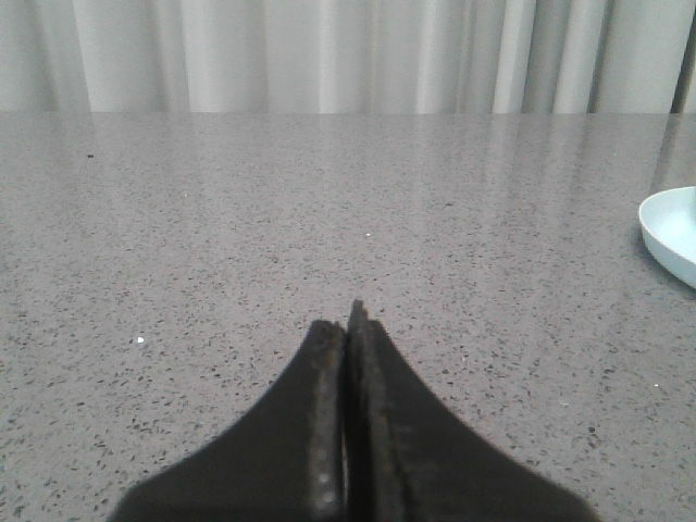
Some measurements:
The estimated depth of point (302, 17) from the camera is 0.701 metres.
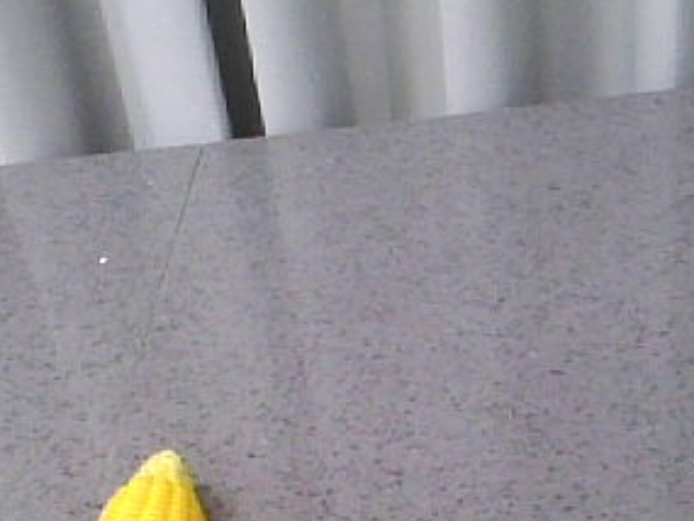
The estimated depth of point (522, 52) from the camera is 0.743 metres.
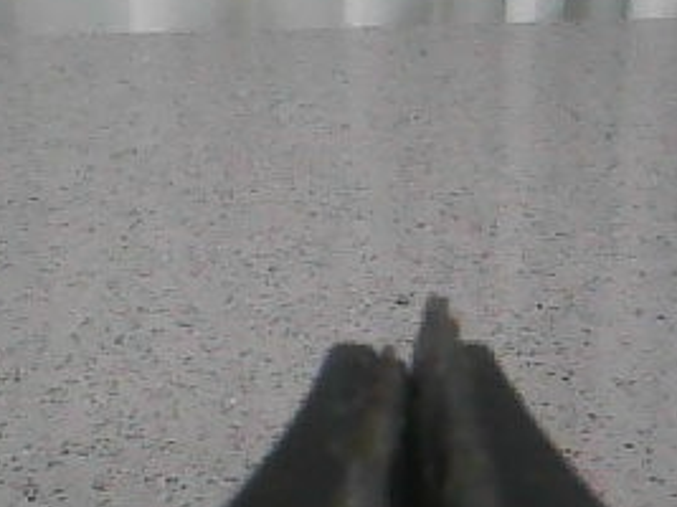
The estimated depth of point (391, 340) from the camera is 0.460 metres.
